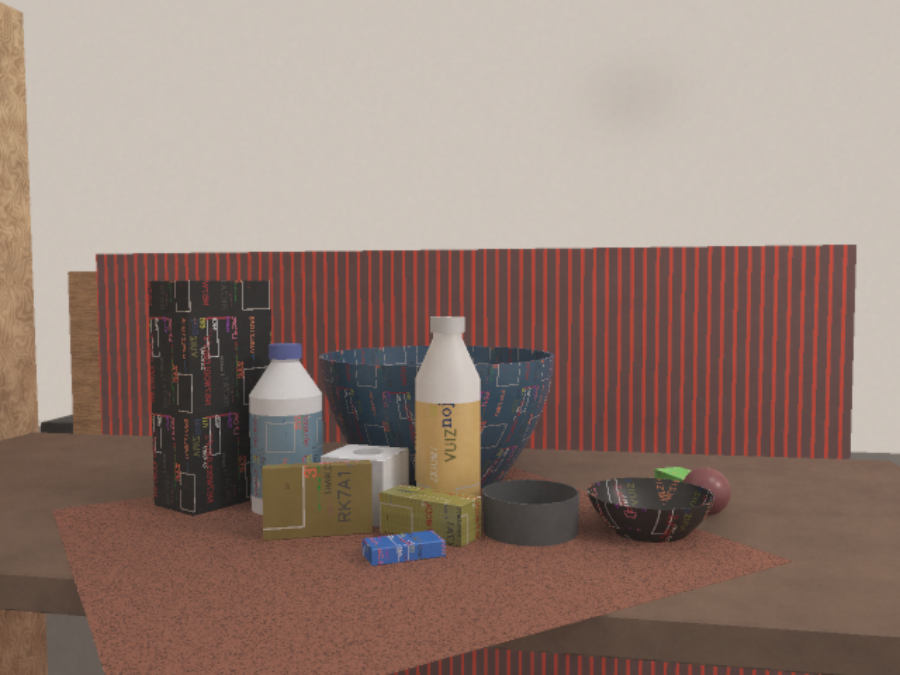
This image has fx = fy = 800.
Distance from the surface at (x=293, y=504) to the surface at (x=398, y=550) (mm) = 109
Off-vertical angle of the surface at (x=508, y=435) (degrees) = 25
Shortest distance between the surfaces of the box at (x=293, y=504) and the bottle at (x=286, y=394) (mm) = 55
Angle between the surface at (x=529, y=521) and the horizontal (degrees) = 89
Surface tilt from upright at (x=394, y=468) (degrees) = 0
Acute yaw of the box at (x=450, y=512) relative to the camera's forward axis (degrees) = 58
